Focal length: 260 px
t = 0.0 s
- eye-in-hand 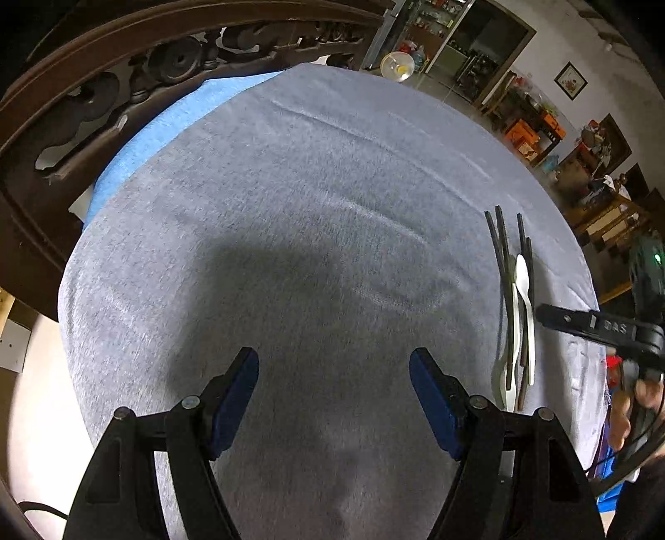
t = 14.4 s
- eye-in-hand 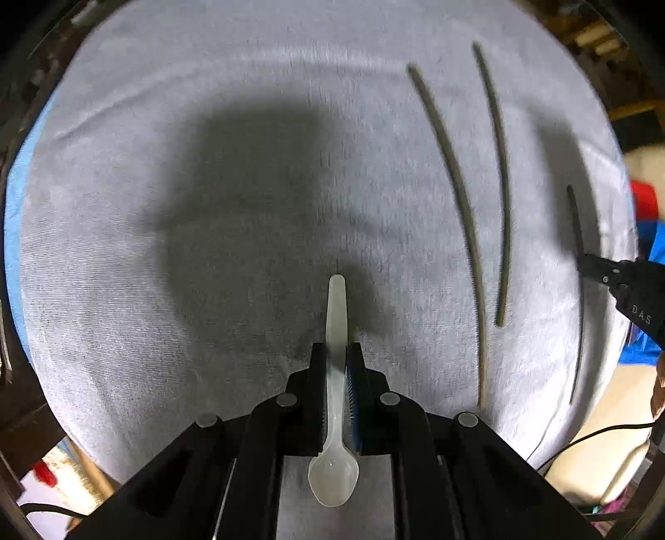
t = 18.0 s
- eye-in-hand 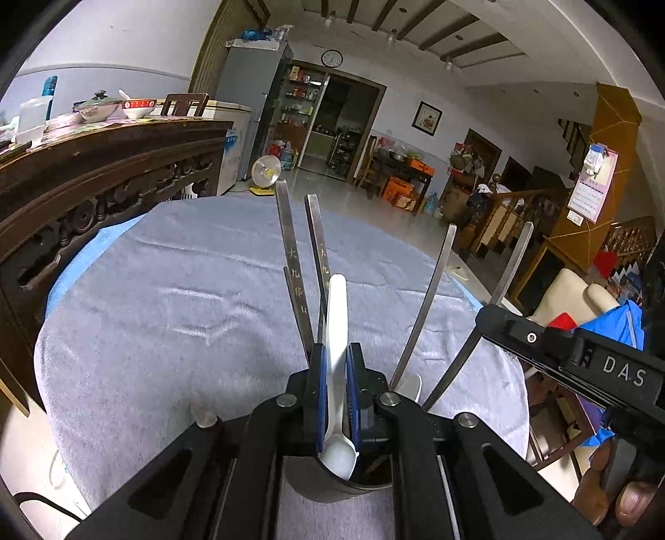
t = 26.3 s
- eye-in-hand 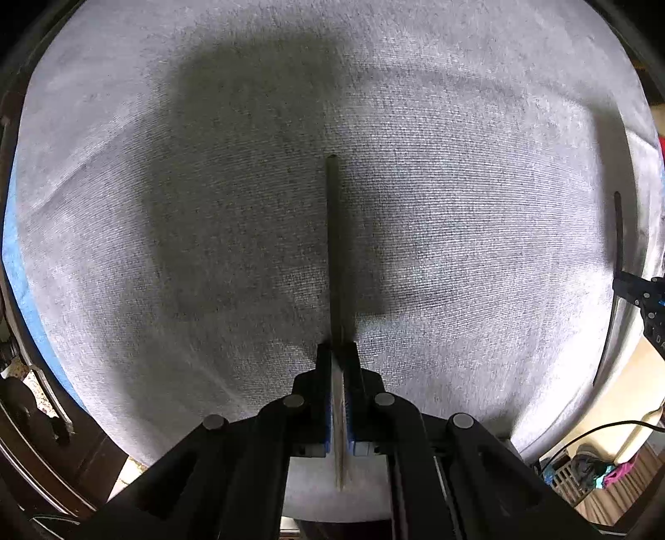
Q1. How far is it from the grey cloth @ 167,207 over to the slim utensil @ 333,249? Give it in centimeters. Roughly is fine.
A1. Approx. 8 cm.

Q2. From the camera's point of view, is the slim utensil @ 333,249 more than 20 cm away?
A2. No.

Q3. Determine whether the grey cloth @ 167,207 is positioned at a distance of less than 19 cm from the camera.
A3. Yes.

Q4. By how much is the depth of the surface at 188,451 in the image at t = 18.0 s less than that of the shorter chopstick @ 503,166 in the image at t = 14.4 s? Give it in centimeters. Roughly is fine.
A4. 7 cm.

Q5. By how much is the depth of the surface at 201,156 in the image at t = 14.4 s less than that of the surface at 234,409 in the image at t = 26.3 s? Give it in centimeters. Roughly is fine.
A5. 3 cm.

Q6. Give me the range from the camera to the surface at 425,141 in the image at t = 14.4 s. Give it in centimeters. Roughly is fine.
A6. Approx. 12 cm.

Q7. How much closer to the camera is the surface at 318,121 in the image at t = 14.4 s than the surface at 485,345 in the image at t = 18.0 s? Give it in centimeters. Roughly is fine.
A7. 31 cm.

